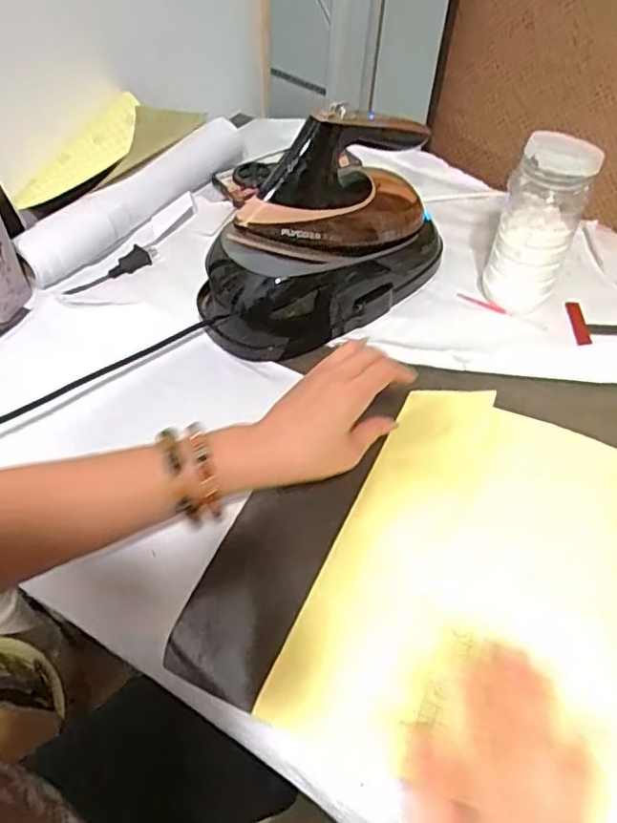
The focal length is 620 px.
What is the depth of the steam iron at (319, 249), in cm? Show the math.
Edges: (425, 125), (243, 359)
Physical span across the view ≈ 30.8 cm
Apparent span = √((425 − 243)² + (359 − 125)²) = 296 px
Distance from the camera = focal length × physical span / apparent span = 620 × 30.8 / 296 = 64.5 cm
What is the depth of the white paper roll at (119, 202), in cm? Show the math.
Edges: (27, 266), (242, 138)
Physical span across the view ≈ 32.2 cm
Apparent span = √((242 − 27)² + (266 − 138)²) = 250 px
Distance from the camera = focal length × physical span / apparent span = 620 × 32.2 / 250 = 79.9 cm
